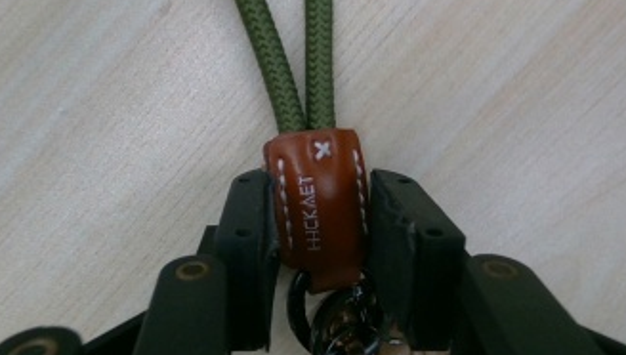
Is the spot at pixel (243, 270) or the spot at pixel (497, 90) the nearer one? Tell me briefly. The spot at pixel (243, 270) is closest.
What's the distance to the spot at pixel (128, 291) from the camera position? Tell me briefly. It's roughly 4.3 inches from the lens.
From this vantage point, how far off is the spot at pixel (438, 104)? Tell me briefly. Depth: 4.4 inches.
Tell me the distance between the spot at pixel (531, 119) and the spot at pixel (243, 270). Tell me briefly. Close to 3.5 inches.
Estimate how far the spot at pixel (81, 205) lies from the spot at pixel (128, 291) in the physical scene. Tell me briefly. Looks like 1.0 inches.
